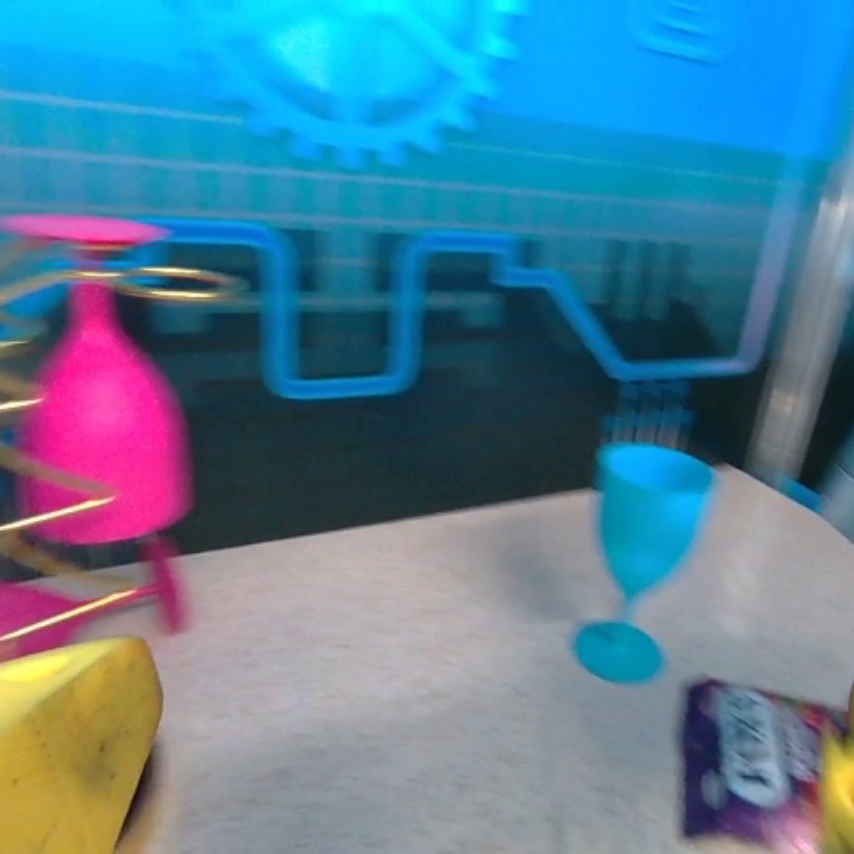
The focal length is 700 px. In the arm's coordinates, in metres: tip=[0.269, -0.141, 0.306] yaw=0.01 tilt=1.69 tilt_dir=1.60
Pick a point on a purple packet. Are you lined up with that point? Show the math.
Purple packet: at (751, 765)
Where the gripper would land if it went straight down: below the picture
Error right in the picture ≈ 0.187 m
Error up in the picture ≈ 0.261 m
Picture right, in the arm's axes = (cos(yaw), sin(yaw)) = (cos(0.01), sin(0.01)) = (1.000, 0.010)
Picture up, in the arm's axes = (-sin(yaw), cos(yaw)) = (-0.010, 1.000)
Move = error right × picture right + error up × picture up = 0.187 × (1.000, 0.010) + 0.261 × (-0.010, 1.000) = (0.184, 0.263) m
Goal = tip + move = (0.269, -0.141) + (0.184, 0.263) = (0.453, 0.122) m
Distance to move = √(0.184² + 0.263²) = 0.321 m
Lined up (within 0.02 m)? 0.321 ≥ 0.02, so no
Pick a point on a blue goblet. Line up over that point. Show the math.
Blue goblet: at (644, 552)
Where the gripper would land if it went straight down: below the picture
Error right in the picture ≈ 0.118 m
Error up in the picture ≈ 0.355 m
Picture right, in the arm's axes = (cos(yaw), sin(yaw)) = (cos(0.01), sin(0.01)) = (1.000, 0.010)
Picture up, in the arm's axes = (-sin(yaw), cos(yaw)) = (-0.010, 1.000)
Move = error right × picture right + error up × picture up = 0.118 × (1.000, 0.010) + 0.355 × (-0.010, 1.000) = (0.114, 0.356) m
Goal = tip + move = (0.269, -0.141) + (0.114, 0.356) = (0.383, 0.215) m
Distance to move = √(0.114² + 0.356²) = 0.374 m
Lined up before moving (within 0.02 m)? 0.374 ≥ 0.02, so no
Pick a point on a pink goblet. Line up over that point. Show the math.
Pink goblet: at (93, 410)
Where the gripper would land if it went straight down: below the picture
Error right in the picture ≈ -0.211 m
Error up in the picture ≈ 0.262 m
Picture right, in the arm's axes = (cos(yaw), sin(yaw)) = (cos(0.01), sin(0.01)) = (1.000, 0.010)
Picture up, in the arm's axes = (-sin(yaw), cos(yaw)) = (-0.010, 1.000)
Move = error right × picture right + error up × picture up = -0.211 × (1.000, 0.010) + 0.262 × (-0.010, 1.000) = (-0.214, 0.260) m
Goal = tip + move = (0.269, -0.141) + (-0.214, 0.260) = (0.055, 0.119) m
Distance to move = √((-0.214)² + 0.260²) = 0.337 m
Lined up before moving (within 0.02 m)? 0.337 ≥ 0.02, so no
